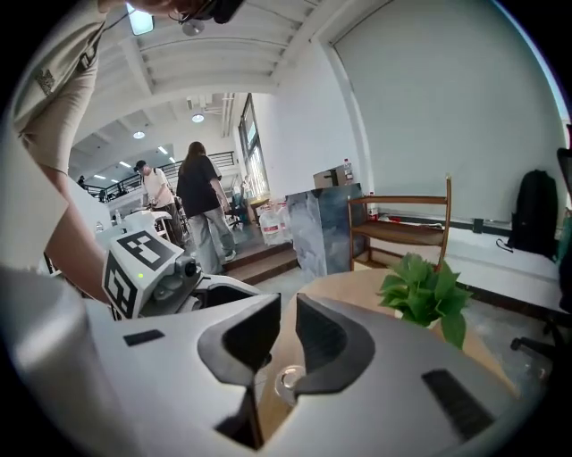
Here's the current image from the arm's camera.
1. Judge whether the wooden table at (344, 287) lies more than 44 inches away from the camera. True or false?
False.
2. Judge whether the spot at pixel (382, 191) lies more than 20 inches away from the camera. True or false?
True.
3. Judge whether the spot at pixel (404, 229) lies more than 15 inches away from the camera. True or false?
True.
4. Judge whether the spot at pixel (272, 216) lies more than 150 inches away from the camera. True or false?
False.
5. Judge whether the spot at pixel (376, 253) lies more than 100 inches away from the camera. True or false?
False.
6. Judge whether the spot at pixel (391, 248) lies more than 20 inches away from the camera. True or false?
True.
